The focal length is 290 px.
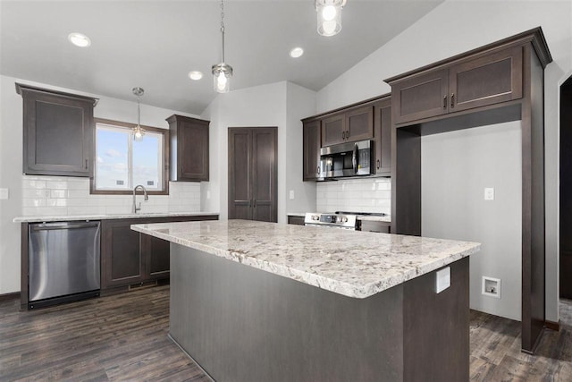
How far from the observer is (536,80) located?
2260mm

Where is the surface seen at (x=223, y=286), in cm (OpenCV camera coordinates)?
(-36, 55, 168)

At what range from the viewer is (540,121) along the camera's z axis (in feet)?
7.79

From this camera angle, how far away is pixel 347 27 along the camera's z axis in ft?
11.0

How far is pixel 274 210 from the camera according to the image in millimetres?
4207

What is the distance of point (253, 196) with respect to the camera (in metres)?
4.22

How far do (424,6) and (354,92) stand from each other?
1.23 metres

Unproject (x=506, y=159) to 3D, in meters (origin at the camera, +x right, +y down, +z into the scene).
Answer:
(2.01, -0.29, 2.69)

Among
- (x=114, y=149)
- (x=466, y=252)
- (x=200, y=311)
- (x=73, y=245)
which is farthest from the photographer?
(x=114, y=149)

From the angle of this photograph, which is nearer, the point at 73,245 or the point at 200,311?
the point at 200,311

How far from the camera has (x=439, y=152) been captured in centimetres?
314

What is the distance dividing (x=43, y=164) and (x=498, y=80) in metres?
4.41

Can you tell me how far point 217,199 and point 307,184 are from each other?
1.35m

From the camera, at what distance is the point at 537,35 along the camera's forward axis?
209 centimetres

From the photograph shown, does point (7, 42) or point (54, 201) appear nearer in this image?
point (7, 42)

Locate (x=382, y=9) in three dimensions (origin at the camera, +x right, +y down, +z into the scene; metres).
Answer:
(1.02, -1.93, 3.13)

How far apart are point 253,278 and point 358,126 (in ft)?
9.07

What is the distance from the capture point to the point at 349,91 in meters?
4.16

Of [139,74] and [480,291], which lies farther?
[139,74]

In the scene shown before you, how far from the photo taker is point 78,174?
343 cm

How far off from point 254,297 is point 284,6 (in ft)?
9.06

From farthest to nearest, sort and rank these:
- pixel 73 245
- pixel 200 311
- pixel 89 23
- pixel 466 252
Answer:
pixel 73 245, pixel 89 23, pixel 200 311, pixel 466 252

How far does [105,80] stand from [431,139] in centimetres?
385
